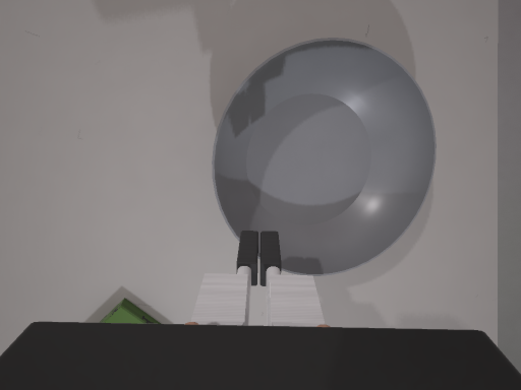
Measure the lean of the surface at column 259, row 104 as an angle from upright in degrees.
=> 47 deg
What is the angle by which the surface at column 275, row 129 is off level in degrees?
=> 0 deg
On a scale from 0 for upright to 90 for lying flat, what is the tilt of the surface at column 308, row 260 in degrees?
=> 25 deg
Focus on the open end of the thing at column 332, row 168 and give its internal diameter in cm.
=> 13.0 centimeters
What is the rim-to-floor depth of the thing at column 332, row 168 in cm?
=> 3.2 centimeters
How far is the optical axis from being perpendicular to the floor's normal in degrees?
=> 74 deg
